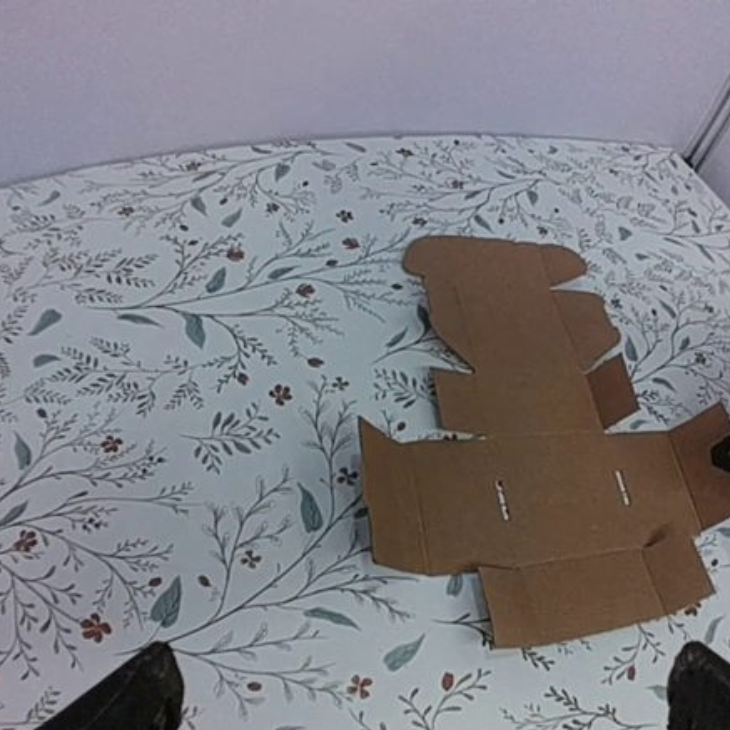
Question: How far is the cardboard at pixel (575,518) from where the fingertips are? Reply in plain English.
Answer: Around 33.2 cm, I'd say.

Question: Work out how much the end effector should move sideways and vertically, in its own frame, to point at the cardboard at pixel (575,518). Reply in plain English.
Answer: It's 11.0 cm right and 16.7 cm down.

